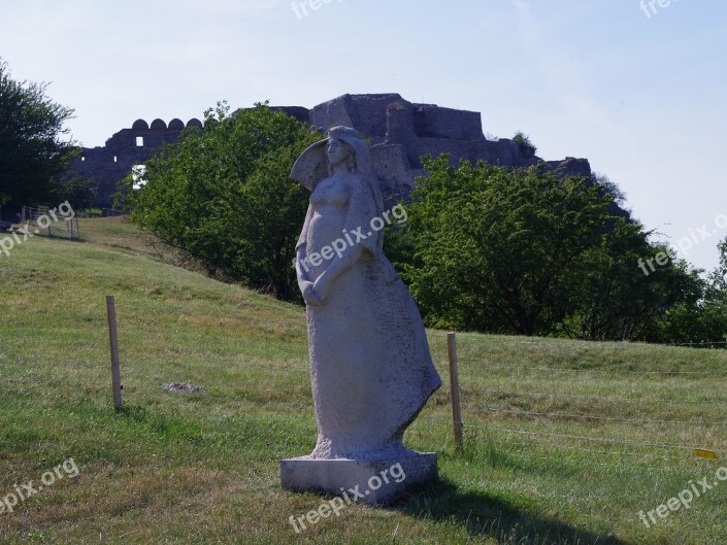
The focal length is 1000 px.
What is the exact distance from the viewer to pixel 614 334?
130 ft

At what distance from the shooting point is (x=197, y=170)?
163 feet

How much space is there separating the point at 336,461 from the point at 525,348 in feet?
53.2

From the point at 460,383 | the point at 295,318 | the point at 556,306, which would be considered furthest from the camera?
the point at 556,306

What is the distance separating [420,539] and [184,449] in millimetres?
3761

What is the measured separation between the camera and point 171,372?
16857 millimetres

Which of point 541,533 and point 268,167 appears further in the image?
point 268,167

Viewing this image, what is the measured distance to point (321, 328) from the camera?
832cm

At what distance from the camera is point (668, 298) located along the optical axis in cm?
3999

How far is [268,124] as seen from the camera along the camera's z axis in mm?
50982

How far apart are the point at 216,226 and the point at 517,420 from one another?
28.5 meters

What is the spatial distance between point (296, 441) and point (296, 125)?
41.5 meters

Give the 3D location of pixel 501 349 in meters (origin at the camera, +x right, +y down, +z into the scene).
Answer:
(3.27, 1.83, 23.64)

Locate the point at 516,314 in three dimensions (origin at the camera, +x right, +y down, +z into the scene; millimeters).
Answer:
(5813, 1610, 38013)

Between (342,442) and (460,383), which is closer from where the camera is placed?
(342,442)

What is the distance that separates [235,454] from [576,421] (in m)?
7.34

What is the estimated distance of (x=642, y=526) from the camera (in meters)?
8.15

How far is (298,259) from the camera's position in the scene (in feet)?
28.5

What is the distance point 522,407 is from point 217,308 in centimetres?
1255

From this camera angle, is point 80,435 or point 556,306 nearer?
point 80,435

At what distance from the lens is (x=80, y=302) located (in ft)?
83.0

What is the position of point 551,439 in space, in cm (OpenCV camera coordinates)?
(248, 221, 1318)

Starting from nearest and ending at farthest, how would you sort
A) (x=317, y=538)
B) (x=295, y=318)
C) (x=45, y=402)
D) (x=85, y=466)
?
(x=317, y=538) → (x=85, y=466) → (x=45, y=402) → (x=295, y=318)
